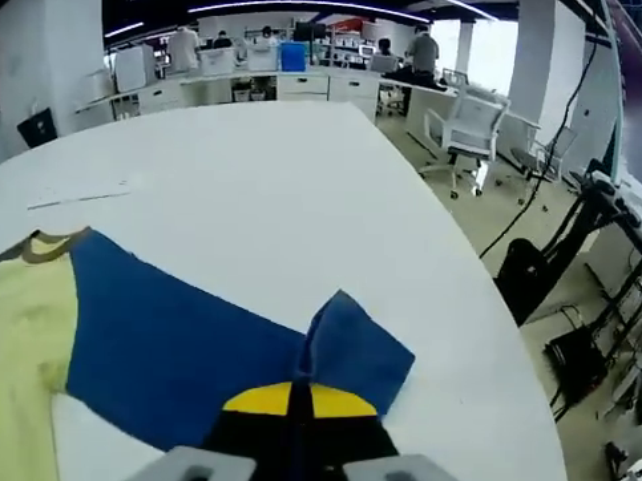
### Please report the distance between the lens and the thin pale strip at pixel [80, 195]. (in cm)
approx. 34.8 centimeters

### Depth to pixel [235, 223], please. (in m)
approx. 0.303 meters

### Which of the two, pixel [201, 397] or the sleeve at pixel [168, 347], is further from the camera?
the sleeve at pixel [168, 347]

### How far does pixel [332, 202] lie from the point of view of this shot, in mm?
approx. 350 millimeters

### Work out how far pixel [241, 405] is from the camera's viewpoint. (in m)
approx. 0.081 meters

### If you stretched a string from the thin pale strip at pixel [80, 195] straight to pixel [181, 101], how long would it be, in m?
approx. 1.997 meters

